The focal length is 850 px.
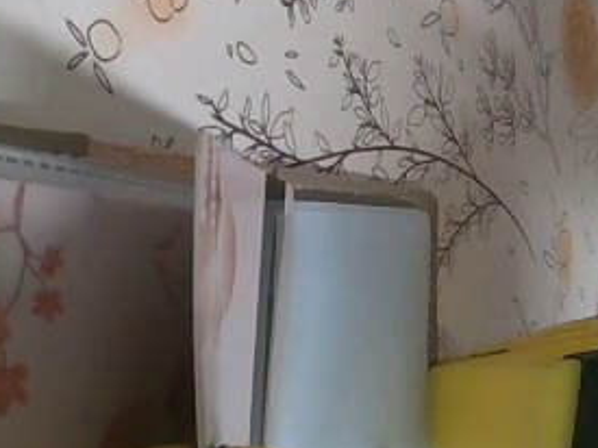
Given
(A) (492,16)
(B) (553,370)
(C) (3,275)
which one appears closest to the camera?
(C) (3,275)

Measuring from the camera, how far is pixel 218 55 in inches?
5.09

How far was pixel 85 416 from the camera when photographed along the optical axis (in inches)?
3.84

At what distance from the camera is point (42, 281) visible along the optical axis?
0.09 m

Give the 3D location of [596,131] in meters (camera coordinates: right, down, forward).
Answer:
(0.097, -0.031, 0.291)

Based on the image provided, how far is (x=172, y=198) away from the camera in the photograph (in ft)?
0.37

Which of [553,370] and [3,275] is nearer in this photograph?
[3,275]

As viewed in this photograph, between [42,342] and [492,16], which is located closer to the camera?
[42,342]

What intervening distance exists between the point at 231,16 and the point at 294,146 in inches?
1.02

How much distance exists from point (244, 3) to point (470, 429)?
0.09 m

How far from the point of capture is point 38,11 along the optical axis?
0.10 m

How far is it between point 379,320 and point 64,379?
7.4 centimetres

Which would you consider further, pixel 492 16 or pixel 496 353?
pixel 492 16

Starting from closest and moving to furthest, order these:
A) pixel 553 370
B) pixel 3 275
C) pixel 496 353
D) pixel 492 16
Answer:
pixel 3 275
pixel 553 370
pixel 496 353
pixel 492 16

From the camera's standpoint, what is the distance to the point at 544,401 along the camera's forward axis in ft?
0.46

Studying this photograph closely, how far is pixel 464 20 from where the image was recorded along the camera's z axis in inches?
8.08

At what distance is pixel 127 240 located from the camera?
103 millimetres

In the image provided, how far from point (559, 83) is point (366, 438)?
150mm

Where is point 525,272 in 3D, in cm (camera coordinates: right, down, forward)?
(5.9, 1.3, 23.6)

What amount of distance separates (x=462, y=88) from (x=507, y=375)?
3.12 inches

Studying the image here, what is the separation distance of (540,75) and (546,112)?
0.036 ft

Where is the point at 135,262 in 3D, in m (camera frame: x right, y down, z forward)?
(-0.020, 0.005, 0.104)

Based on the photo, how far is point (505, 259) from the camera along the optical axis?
0.738ft
